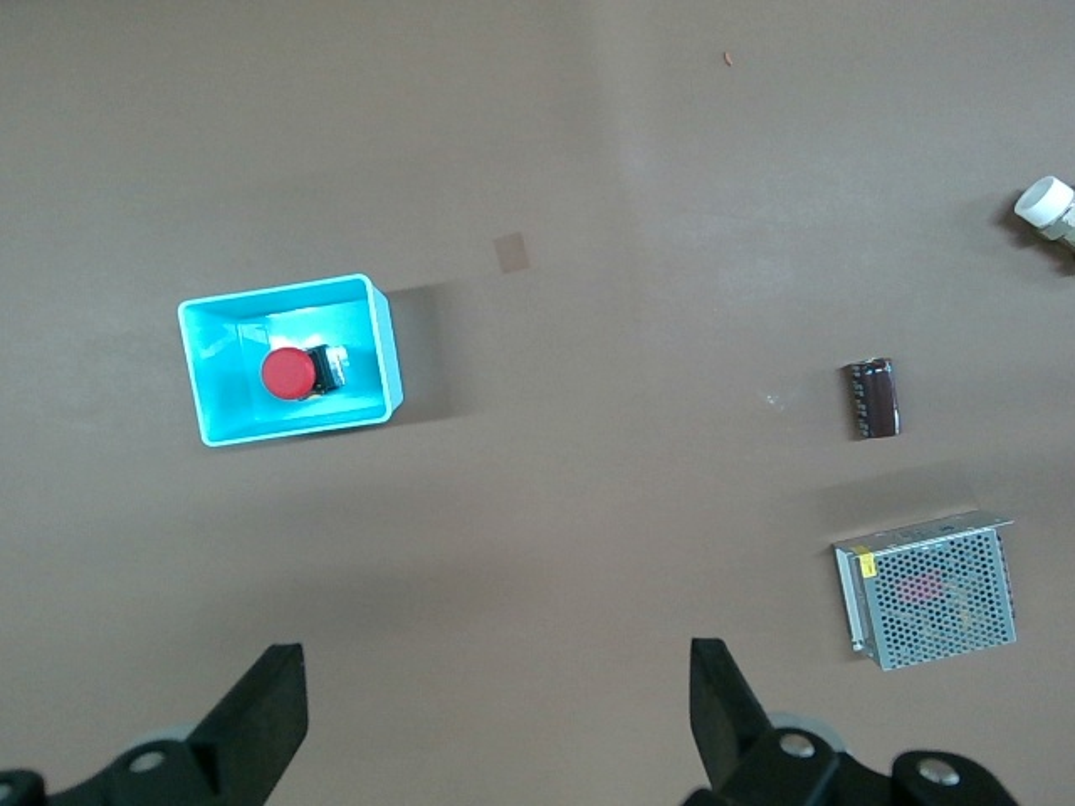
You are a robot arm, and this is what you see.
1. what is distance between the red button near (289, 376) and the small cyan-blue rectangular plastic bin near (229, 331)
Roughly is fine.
Roughly 4 inches.
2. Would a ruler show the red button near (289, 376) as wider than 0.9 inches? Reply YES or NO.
YES
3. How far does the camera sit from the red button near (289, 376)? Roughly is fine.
Its depth is about 18 inches.
